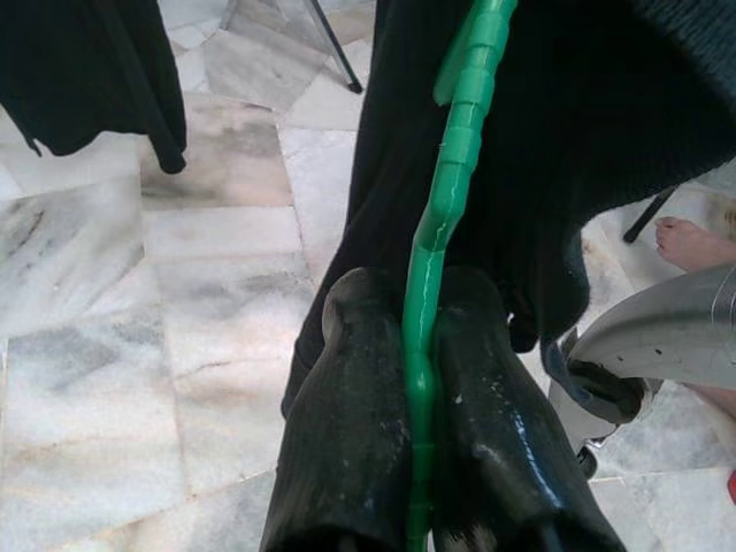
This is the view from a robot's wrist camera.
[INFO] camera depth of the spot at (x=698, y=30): 6.6 cm
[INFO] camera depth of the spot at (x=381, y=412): 5.8 cm
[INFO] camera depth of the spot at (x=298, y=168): 98.6 cm
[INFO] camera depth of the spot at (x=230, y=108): 104.5 cm
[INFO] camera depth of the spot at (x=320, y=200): 95.6 cm
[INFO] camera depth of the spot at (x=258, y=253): 89.0 cm
